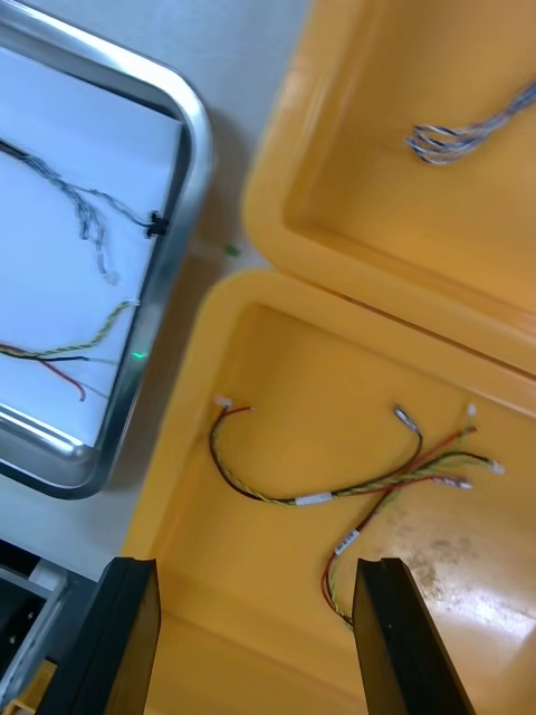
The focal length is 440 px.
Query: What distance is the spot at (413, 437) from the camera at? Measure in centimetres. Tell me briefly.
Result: It's roughly 26.3 centimeters from the lens.
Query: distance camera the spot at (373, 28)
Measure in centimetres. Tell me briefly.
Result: Depth: 20.3 centimeters.
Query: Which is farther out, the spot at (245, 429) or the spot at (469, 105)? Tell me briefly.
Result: Looks like the spot at (245, 429).
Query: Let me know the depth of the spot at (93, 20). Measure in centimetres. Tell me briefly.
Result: Roughly 22.5 centimeters.
